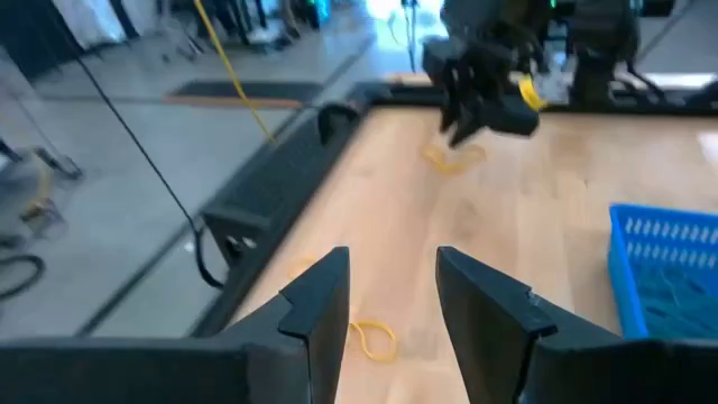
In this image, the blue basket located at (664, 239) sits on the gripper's right.
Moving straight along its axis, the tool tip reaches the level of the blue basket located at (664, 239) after 20.2 cm.
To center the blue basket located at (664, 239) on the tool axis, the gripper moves 26.5 cm right and 8.5 cm down.
